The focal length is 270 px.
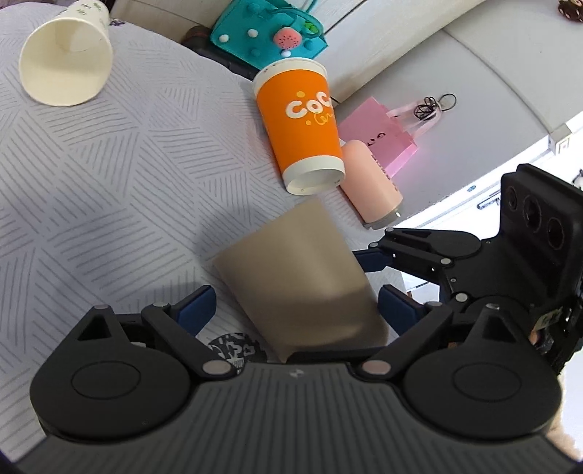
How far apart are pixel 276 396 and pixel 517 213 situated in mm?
179

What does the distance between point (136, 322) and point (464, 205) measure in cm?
101.3

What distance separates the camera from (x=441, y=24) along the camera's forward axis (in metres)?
0.807

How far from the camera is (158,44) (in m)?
0.217

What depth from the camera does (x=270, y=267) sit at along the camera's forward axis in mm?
132

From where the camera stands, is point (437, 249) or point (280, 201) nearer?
point (437, 249)

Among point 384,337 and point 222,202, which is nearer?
point 384,337

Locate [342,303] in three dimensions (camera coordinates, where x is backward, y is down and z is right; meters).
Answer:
(-0.135, 0.040, 0.024)

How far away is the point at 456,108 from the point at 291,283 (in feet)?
3.304

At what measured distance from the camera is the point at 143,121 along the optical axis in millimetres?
174

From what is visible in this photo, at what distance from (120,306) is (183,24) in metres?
0.902

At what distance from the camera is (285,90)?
0.808 feet

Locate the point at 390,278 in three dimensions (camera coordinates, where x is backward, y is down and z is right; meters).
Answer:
(-0.346, 0.070, 0.127)

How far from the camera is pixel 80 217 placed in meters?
0.117

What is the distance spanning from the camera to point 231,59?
655 mm

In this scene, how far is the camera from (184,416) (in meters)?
0.042

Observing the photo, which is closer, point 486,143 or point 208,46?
point 208,46

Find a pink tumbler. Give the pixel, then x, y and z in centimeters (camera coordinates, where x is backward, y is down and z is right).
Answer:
[371,182], at (-32.3, -5.4, 9.4)
